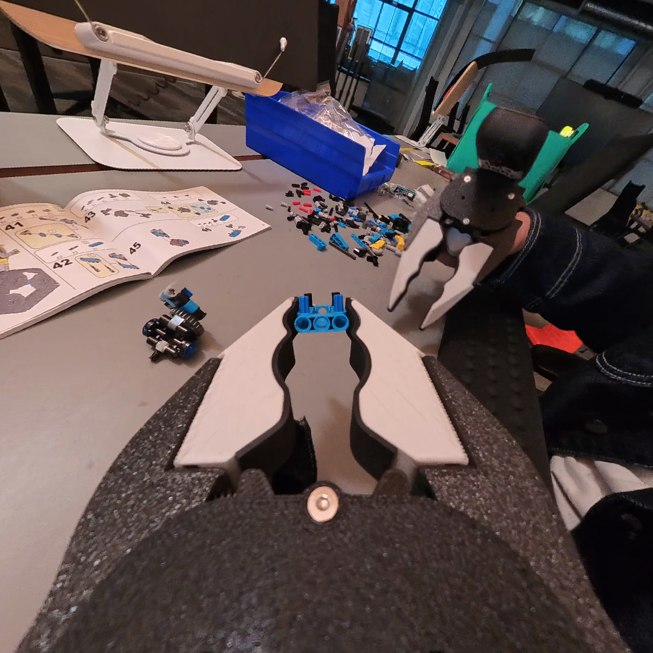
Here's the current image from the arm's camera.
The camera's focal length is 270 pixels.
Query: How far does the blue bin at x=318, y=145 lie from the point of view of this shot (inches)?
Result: Maybe 20.4 in.
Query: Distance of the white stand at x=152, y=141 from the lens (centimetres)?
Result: Looks like 43.2 cm.
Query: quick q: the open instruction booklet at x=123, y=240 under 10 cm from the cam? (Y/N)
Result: N
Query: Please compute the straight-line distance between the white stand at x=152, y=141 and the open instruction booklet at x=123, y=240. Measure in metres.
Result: roughly 0.278 m
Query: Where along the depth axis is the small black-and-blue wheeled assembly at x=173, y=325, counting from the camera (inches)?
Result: Around 8.0 in.
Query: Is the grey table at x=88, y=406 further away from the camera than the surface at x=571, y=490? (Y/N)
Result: N
